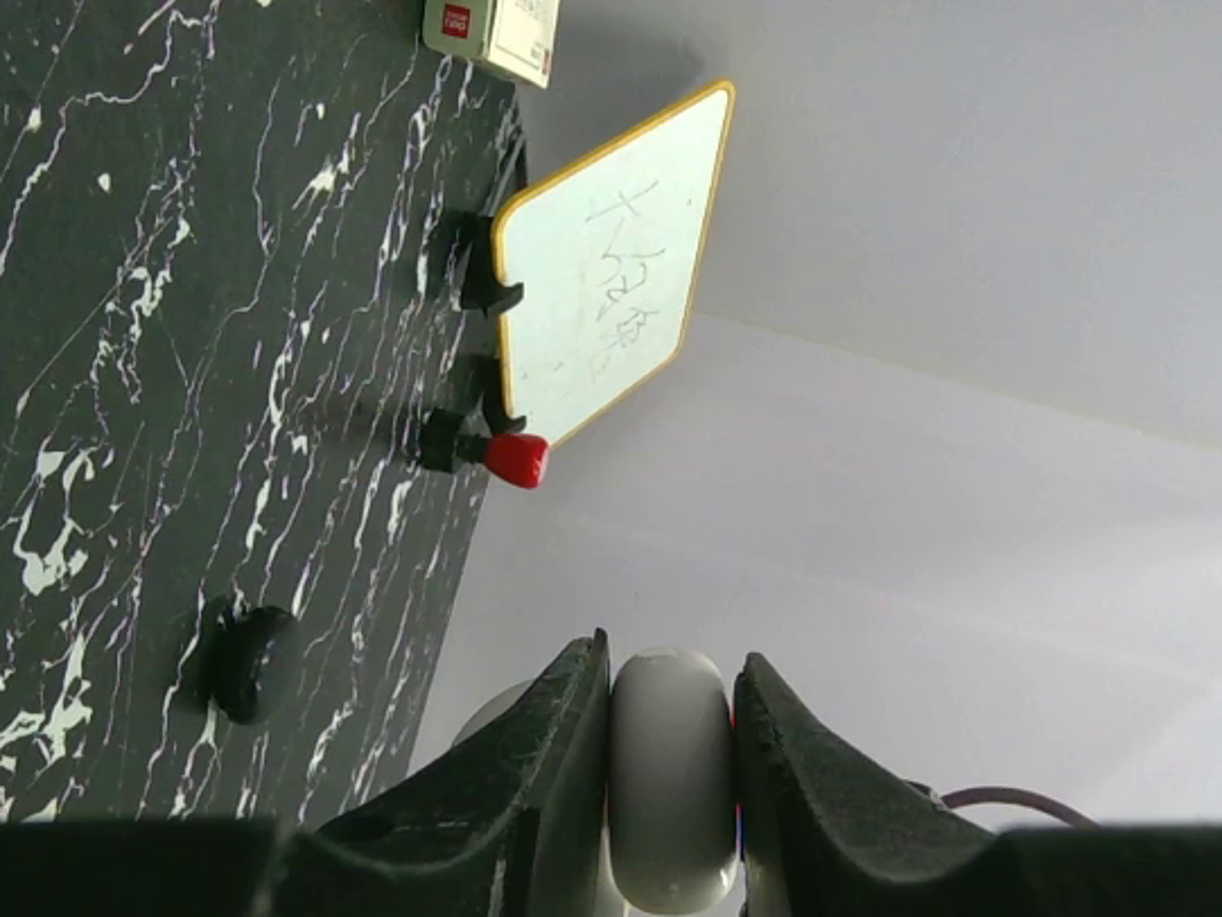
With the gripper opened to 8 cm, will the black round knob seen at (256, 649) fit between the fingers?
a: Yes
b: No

a

